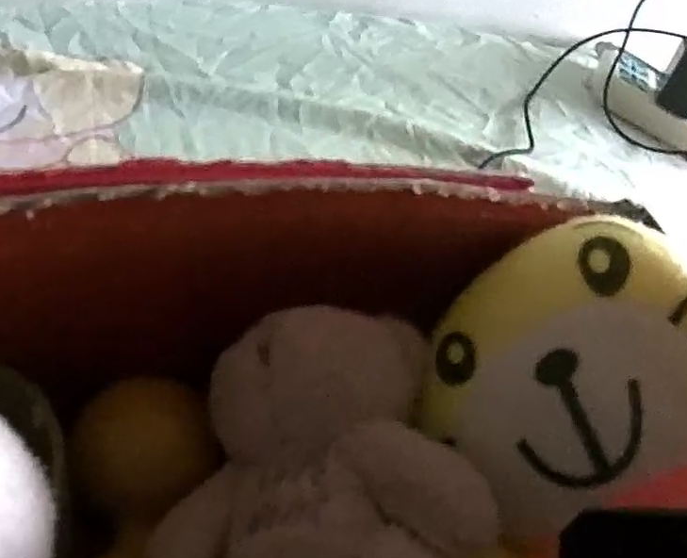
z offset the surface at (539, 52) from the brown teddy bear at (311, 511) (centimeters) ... 50
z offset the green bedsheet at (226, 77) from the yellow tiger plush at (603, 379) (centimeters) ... 30
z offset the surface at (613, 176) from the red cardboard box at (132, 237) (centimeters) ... 35
